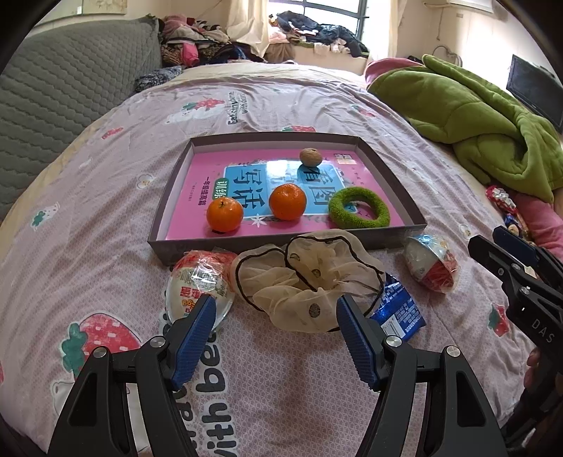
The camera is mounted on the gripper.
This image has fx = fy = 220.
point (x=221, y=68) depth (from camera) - 100.9 centimetres
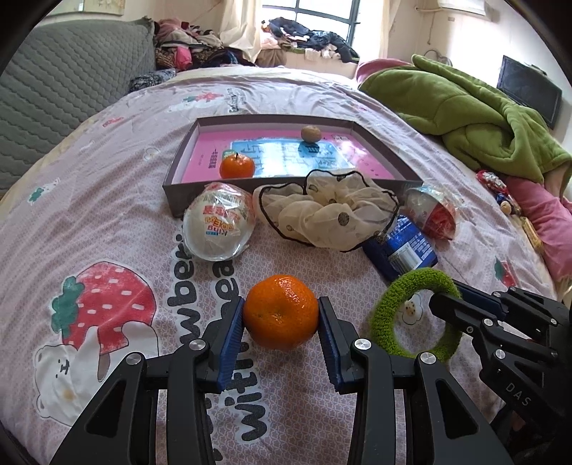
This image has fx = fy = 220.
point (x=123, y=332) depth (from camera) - 11.3 centimetres
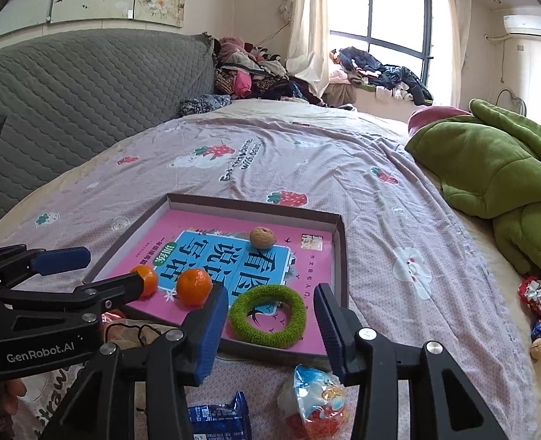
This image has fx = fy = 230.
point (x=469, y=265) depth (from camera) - 27.5 centimetres
